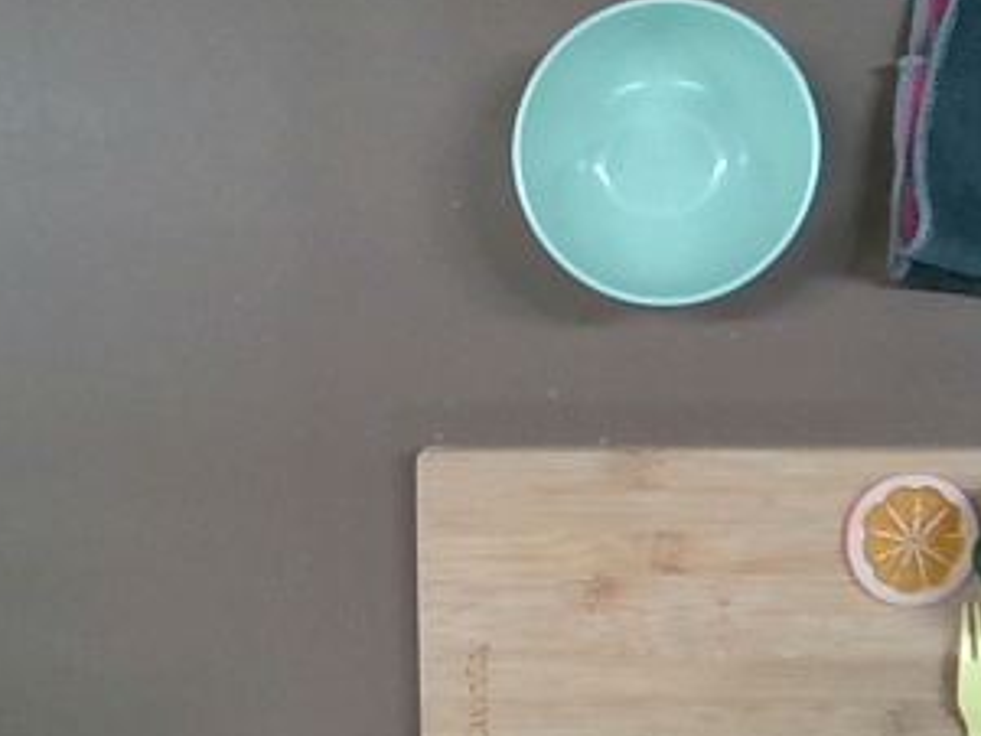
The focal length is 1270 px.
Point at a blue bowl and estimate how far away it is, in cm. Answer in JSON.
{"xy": [669, 118], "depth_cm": 53.8}
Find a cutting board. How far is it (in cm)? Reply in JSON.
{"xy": [669, 685], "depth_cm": 56.3}
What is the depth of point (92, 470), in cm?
58.1
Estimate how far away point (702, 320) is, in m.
0.558
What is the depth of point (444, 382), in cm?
56.7
